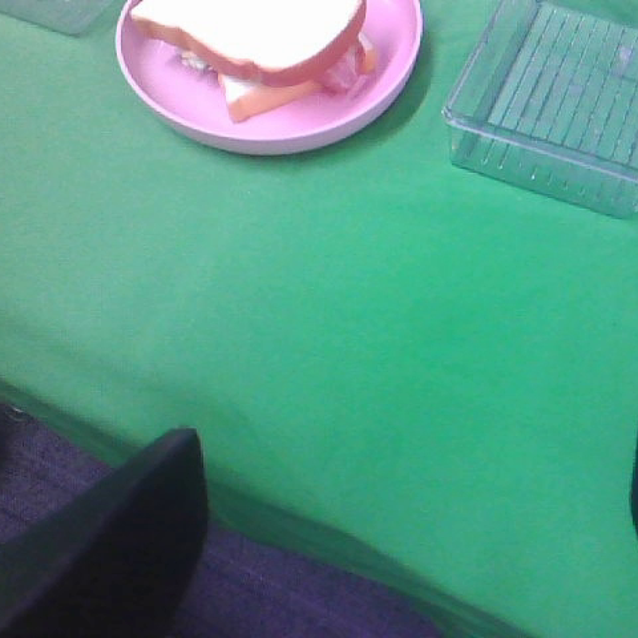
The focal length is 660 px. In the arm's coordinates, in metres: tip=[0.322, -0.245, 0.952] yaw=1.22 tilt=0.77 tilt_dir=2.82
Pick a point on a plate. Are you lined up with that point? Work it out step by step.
Plate: pixel (186, 96)
Going straight down, the gripper lands at: (408, 541)
Gap right in the image ≈ -0.150 m
Gap up in the image ≈ 0.284 m
Image right, in the arm's axes = (cos(yaw), sin(yaw)) = (cos(1.22), sin(1.22)) = (0.344, 0.939)
Image up, in the arm's axes = (-sin(yaw), cos(yaw)) = (-0.939, 0.344)
Move = gap right * image right + gap up * image up = -0.150 * (0.344, 0.939) + 0.284 * (-0.939, 0.344) = (-0.318, -0.043) m
Goal = tip + move = (0.322, -0.245) + (-0.318, -0.043) = (0.004, -0.288) m
Length of the move = sqrt((-0.318)^2 + (-0.043)^2) = 0.321 m
Lined up (within 0.02 m)? 0.321 >= 0.02, so no
